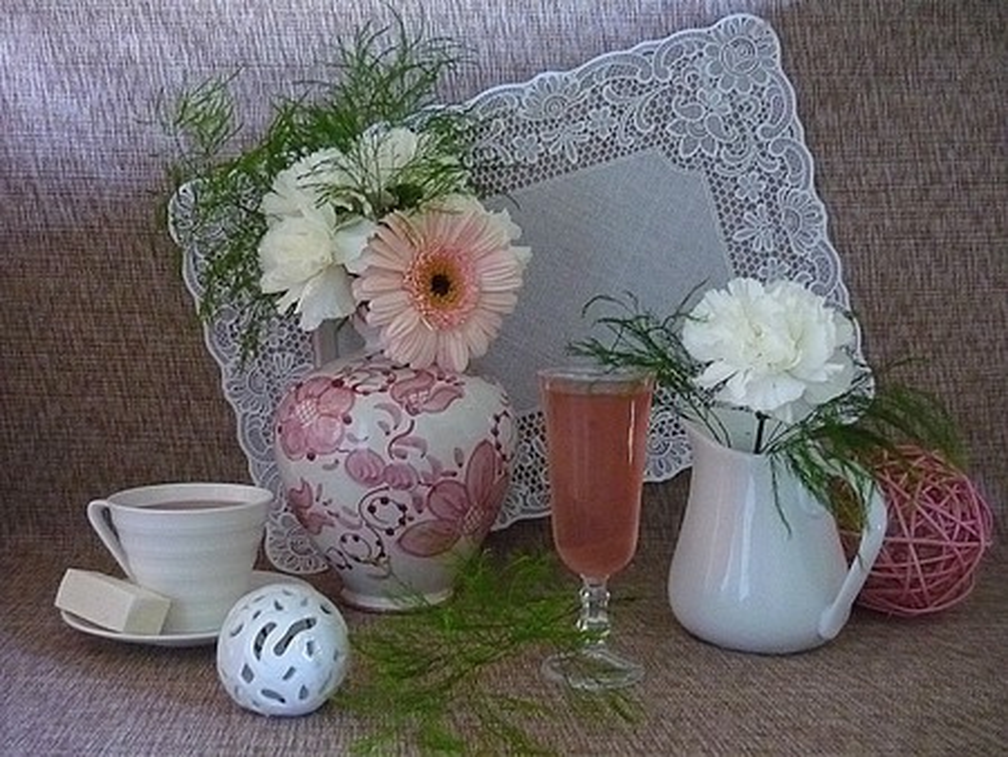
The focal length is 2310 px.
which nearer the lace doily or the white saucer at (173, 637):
white saucer
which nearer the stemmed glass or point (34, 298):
stemmed glass
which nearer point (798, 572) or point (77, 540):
point (798, 572)
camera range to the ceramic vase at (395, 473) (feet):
4
